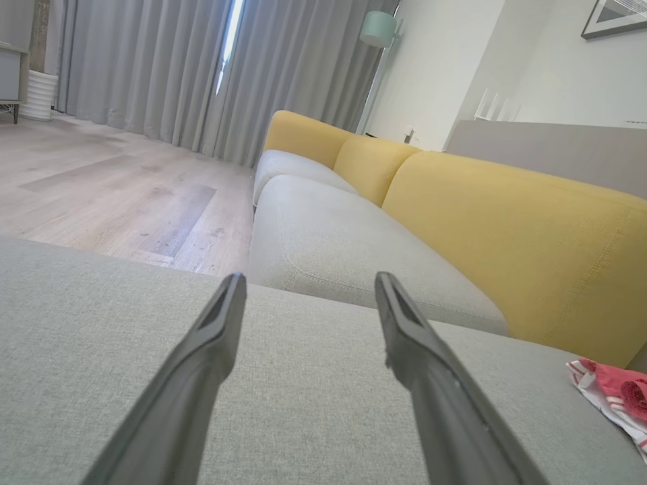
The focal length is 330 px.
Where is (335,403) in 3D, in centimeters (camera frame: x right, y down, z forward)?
(0.9, 12.7, 25.5)

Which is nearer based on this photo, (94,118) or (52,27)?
(52,27)

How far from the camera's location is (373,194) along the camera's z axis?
6.019 feet

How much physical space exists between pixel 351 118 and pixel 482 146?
2258mm

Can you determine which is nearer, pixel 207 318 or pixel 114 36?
pixel 207 318

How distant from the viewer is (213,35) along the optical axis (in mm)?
3133

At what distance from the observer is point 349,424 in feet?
0.789

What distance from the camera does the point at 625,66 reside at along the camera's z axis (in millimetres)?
1301

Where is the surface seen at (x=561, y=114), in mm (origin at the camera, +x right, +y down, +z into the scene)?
(1083, -585, 1538)

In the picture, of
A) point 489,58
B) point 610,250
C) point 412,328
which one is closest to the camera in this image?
point 412,328

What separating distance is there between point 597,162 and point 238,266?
1266mm

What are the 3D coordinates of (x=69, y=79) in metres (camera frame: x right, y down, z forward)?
(-2.423, -1.566, 3.003)

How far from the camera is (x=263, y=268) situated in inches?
28.05

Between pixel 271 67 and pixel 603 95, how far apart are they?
9.206 feet

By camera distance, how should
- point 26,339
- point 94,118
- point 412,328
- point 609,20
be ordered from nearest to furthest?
point 412,328
point 26,339
point 609,20
point 94,118

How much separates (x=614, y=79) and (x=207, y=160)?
2907mm

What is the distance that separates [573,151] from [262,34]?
3.040m

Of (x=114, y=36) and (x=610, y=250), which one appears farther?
(x=114, y=36)

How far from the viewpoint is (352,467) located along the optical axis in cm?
20.8

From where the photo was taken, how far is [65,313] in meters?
0.254

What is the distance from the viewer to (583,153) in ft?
3.605

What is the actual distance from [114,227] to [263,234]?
28.63 inches

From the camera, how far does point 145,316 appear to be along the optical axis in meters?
0.282
